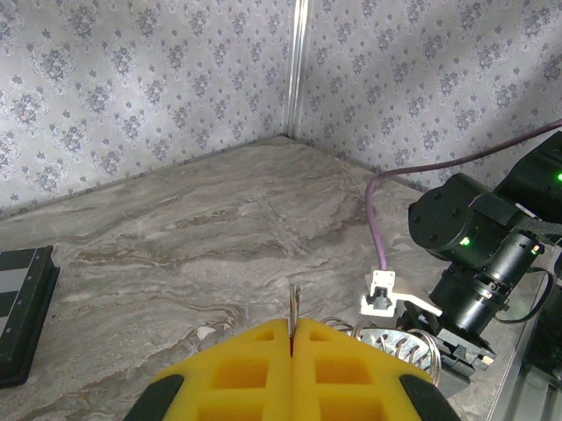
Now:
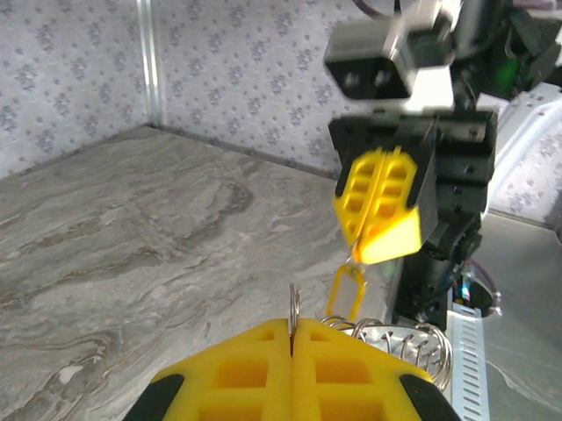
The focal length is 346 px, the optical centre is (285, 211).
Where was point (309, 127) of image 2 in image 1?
[443, 152]
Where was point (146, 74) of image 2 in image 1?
[289, 89]
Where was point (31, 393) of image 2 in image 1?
[176, 339]
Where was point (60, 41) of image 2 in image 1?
[229, 57]
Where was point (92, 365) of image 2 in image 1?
[222, 330]
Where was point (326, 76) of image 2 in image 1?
[471, 101]
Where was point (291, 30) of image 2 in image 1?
[439, 53]
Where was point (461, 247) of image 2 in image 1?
moved
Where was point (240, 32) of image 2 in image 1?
[385, 54]
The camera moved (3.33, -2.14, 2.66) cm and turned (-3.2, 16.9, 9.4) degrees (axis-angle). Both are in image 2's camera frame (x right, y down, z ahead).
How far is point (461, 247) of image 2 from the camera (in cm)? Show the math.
Match in image 1: it moved, so can't triangulate
Estimated depth ~ 45.4 cm
